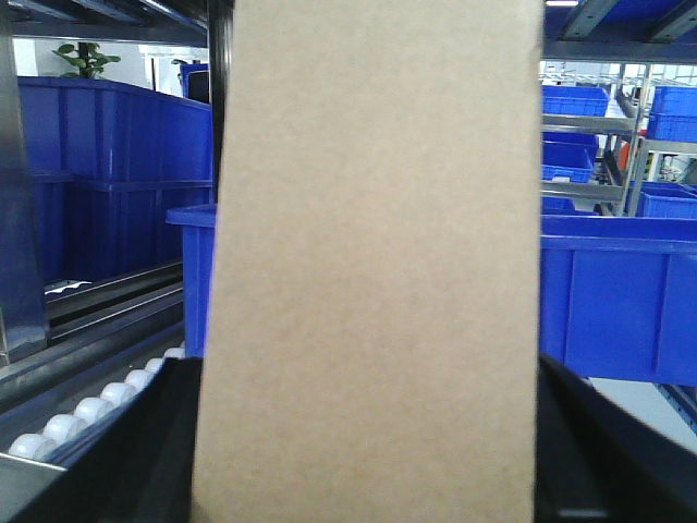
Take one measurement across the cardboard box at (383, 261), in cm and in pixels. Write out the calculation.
Physical size ≈ 4.8 cm
Opposite edges: (214, 259), (538, 263)
Size in pixels = √((538 - 214)² + (263 - 259)²) = 324 px
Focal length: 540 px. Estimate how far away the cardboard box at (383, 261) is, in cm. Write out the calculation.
Depth = focal length × physical size / size in pixels = 540 × 4.8 / 324 = 8.0 cm
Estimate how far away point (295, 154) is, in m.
0.083
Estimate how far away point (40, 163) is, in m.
0.878
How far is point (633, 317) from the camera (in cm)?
58.6
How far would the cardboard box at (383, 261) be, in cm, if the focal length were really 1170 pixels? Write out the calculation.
Depth = focal length × physical size / size in pixels = 1170 × 4.8 / 324 = 17.3 cm
